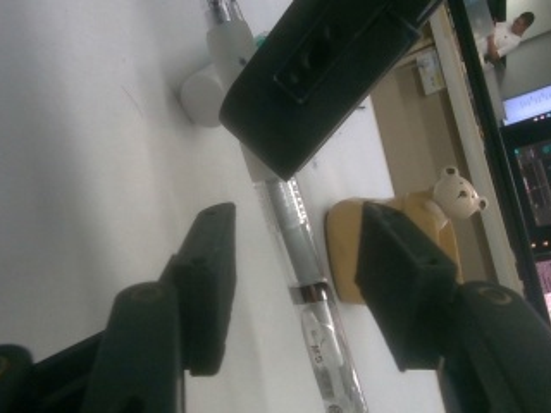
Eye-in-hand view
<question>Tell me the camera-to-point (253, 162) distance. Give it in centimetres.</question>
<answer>Roughly 9.6 centimeters.</answer>
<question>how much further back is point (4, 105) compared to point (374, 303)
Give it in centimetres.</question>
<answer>Point (4, 105) sits 2.1 centimeters further back.</answer>
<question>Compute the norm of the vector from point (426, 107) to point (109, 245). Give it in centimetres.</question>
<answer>approx 167.5 centimeters</answer>
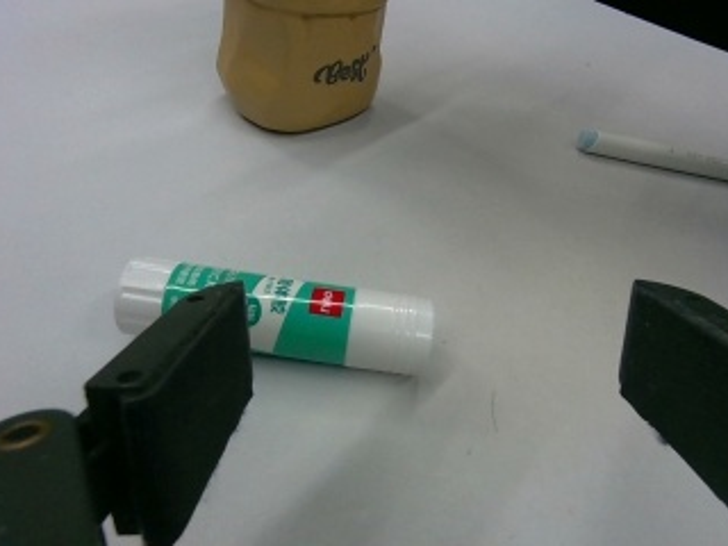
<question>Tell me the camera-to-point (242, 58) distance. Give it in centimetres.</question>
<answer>Roughly 23.7 centimeters.</answer>
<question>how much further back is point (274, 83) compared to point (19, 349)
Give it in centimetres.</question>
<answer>Point (274, 83) sits 7.5 centimeters further back.</answer>
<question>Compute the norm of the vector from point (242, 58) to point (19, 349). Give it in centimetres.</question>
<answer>approx 15.5 centimeters</answer>
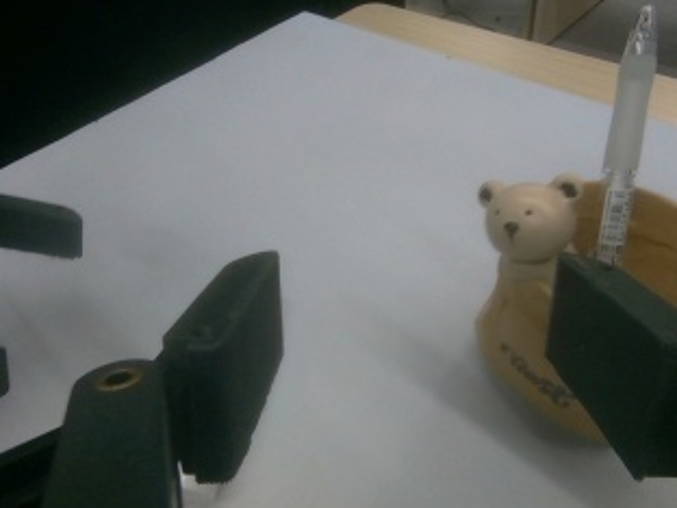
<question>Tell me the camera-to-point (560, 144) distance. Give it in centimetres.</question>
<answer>Roughly 31.0 centimeters.</answer>
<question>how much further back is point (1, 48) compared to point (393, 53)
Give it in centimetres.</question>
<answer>Point (1, 48) sits 13.9 centimeters further back.</answer>
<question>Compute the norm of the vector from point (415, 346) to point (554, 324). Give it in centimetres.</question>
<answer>approx 13.6 centimeters</answer>
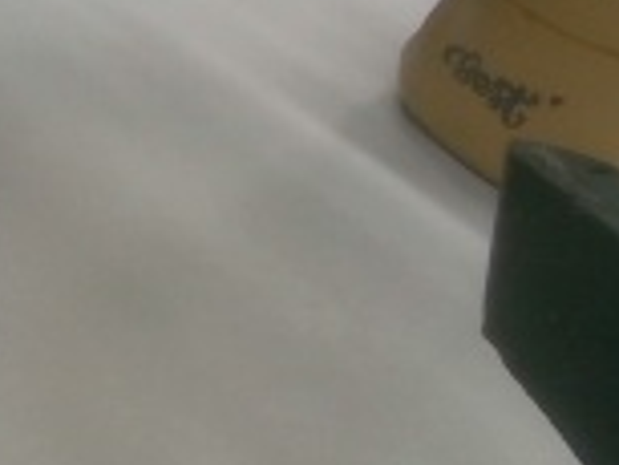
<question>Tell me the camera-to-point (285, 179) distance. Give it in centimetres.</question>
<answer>Roughly 26.7 centimeters.</answer>
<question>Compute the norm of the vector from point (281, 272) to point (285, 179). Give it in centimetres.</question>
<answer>approx 3.8 centimeters</answer>
